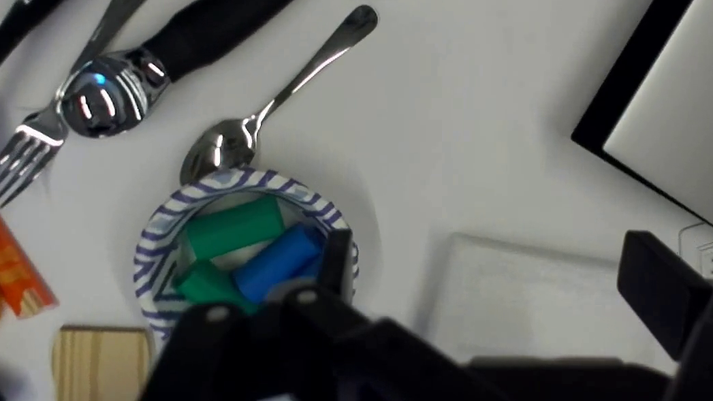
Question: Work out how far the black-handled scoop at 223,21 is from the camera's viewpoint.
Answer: 12.7 inches

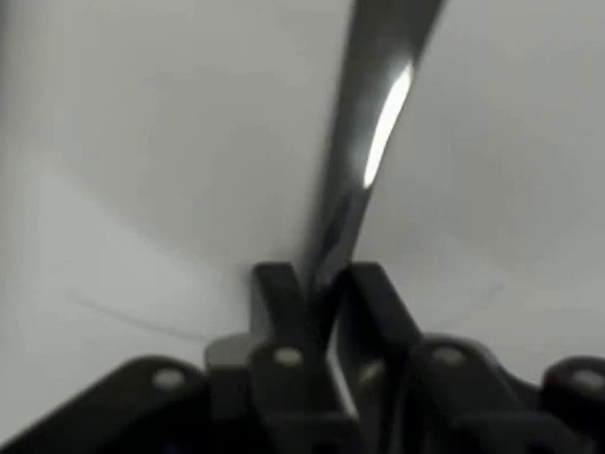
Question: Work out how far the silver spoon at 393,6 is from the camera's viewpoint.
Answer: 6.8 inches

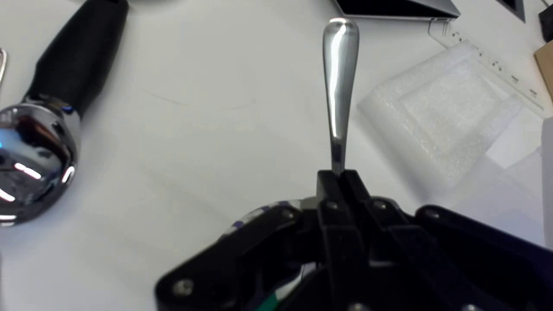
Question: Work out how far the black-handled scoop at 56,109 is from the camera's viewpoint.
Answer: 6.7 inches

